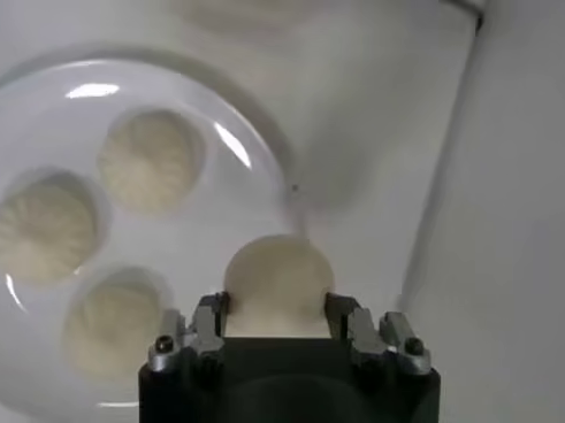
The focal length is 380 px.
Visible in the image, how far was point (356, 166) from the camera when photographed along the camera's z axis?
44.1 centimetres

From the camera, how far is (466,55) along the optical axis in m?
0.468

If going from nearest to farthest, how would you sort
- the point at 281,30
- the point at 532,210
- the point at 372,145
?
the point at 532,210
the point at 281,30
the point at 372,145

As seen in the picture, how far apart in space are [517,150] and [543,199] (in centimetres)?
6.1

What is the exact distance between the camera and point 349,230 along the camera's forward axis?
0.442 metres

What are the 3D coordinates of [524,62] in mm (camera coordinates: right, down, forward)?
(234, -145, 380)

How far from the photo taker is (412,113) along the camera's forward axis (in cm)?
45.8

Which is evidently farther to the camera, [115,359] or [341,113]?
[341,113]

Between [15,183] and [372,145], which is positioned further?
[372,145]

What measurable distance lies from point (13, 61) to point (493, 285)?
1.540ft

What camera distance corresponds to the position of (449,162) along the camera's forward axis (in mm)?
426

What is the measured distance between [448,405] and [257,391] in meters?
0.258

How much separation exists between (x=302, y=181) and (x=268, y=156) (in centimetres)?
4.6

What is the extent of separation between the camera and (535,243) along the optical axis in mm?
301

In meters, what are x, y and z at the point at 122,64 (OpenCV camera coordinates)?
(-0.157, -0.144, 0.359)

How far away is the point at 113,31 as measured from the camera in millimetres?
356

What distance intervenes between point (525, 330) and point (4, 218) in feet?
1.453

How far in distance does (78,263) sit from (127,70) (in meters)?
0.195

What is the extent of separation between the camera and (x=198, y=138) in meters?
0.365

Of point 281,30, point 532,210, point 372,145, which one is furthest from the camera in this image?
point 372,145

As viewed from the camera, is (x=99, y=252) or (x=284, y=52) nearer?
(x=99, y=252)

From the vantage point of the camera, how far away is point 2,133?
31.2cm

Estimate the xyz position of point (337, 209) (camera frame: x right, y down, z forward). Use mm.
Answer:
(62, -2, 437)
